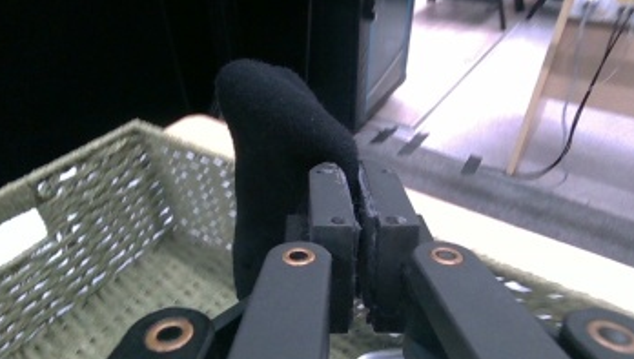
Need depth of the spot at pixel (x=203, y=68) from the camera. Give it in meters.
1.435 meters

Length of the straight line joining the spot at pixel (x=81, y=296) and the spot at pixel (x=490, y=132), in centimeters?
171.7 centimeters

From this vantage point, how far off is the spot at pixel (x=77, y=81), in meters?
1.077 meters

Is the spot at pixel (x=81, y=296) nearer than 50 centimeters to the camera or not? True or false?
True

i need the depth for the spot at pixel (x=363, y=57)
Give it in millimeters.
1444 millimeters

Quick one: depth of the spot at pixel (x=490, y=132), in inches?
67.2 inches

